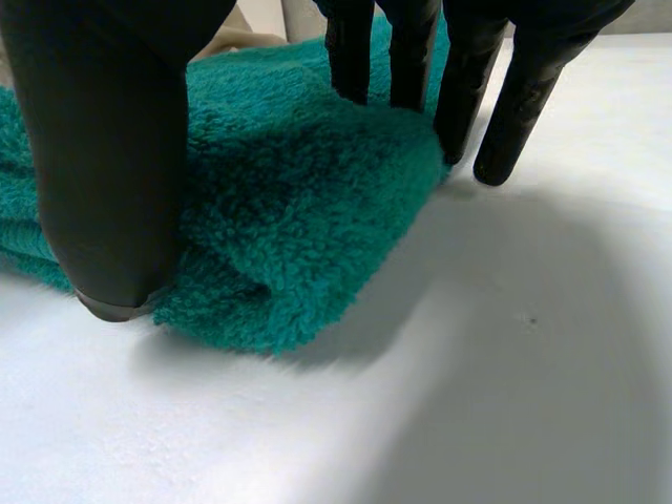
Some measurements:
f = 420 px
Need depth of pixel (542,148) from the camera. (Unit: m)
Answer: 0.198 m.
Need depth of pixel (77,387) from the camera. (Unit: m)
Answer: 0.107 m.
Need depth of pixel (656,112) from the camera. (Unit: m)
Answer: 0.226 m.
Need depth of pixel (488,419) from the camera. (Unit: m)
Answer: 0.084 m.
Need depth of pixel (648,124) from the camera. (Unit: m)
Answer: 0.211 m.
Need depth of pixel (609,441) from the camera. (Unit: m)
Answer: 0.077 m.
